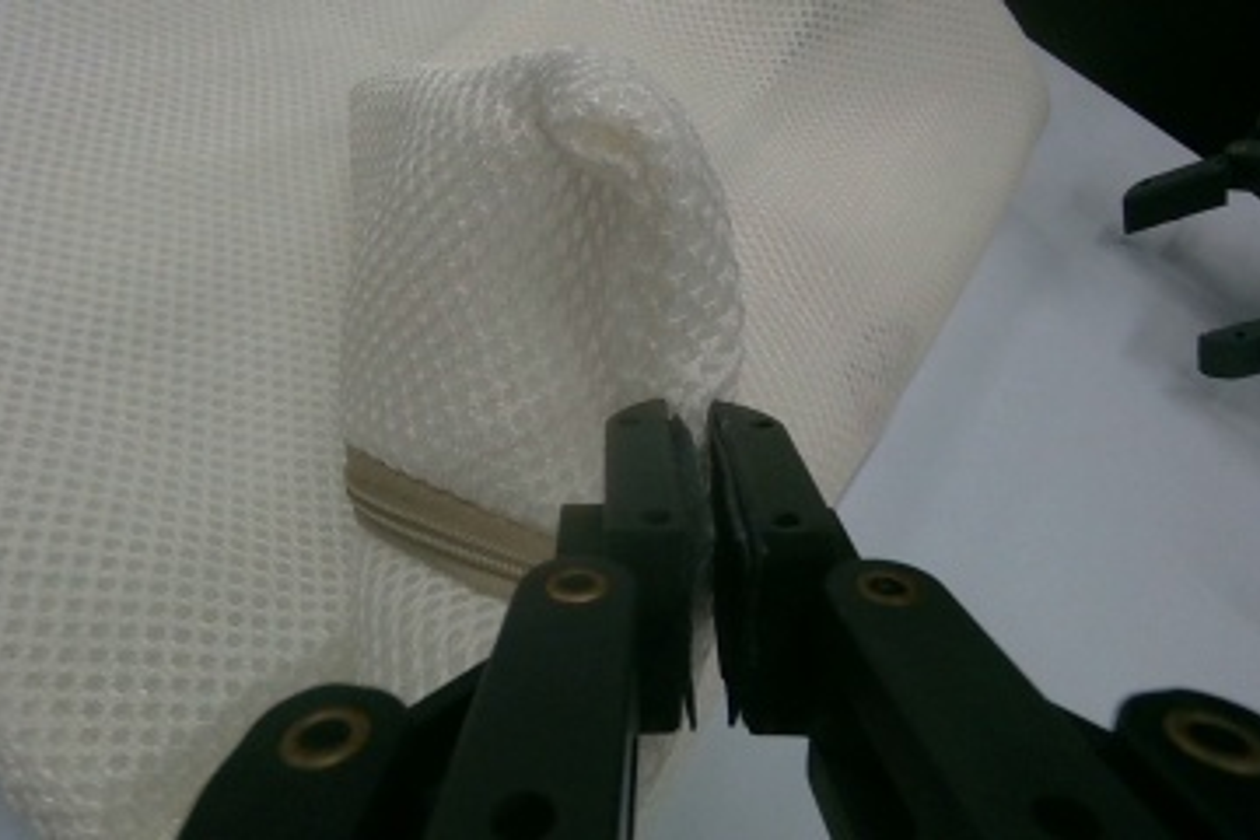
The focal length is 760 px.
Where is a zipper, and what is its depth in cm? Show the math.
Pixel: (418, 516)
Edges: (426, 555), (452, 493)
Span in the image = sqrt((452 - 426)^2 + (555 - 493)^2) = 67 px
True span: about 1.3 cm
Distance from the camera = focal length * true span / span in the image = 760 * 1.3 / 67 = 14.7 cm
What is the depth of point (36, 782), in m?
0.110
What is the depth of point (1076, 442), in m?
0.262
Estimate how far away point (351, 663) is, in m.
0.135
